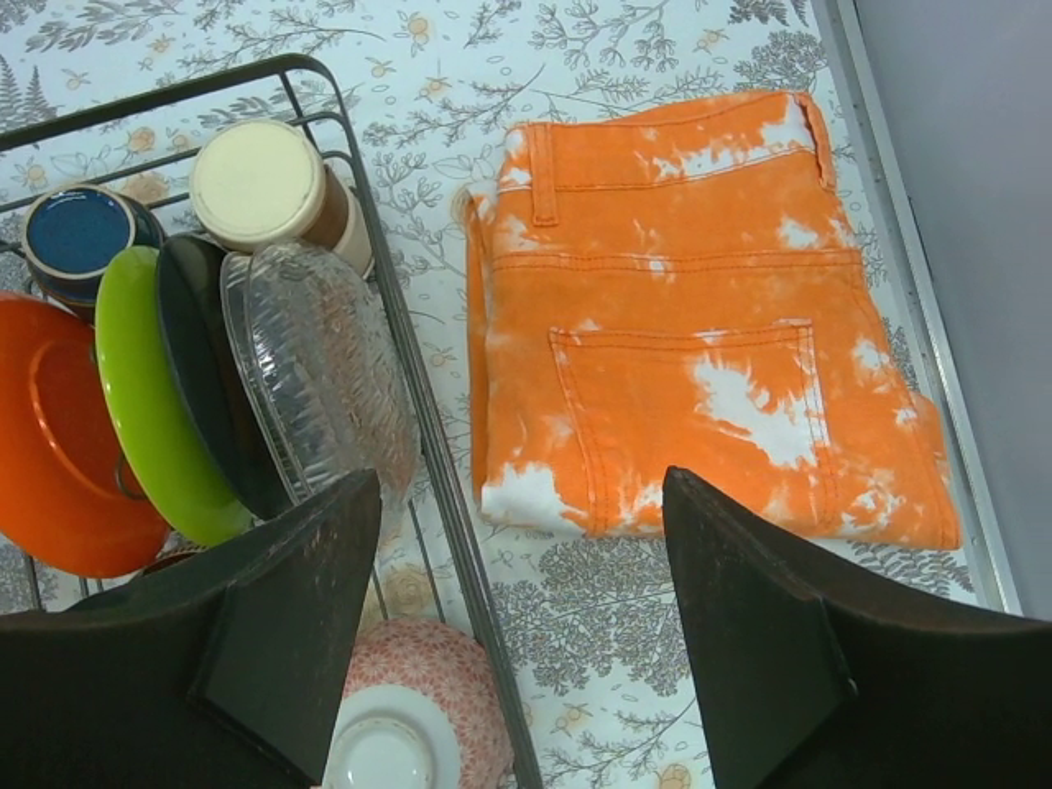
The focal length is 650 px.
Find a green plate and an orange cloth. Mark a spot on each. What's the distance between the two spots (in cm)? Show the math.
Green plate: at (173, 467), depth ≈ 26.3 cm
Orange cloth: at (674, 313), depth ≈ 36.1 cm
Offset across the image ≈ 24.0 cm
Depth offset = 36.1 − 26.3 = 9.8 cm
Distance = √(offset across the image² + depth offset²) = √(24.0² + 9.8²) = 25.9 cm
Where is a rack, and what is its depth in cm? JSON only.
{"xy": [322, 107], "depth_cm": 42.7}
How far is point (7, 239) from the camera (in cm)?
41.7
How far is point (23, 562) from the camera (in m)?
0.387
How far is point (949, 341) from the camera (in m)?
0.421
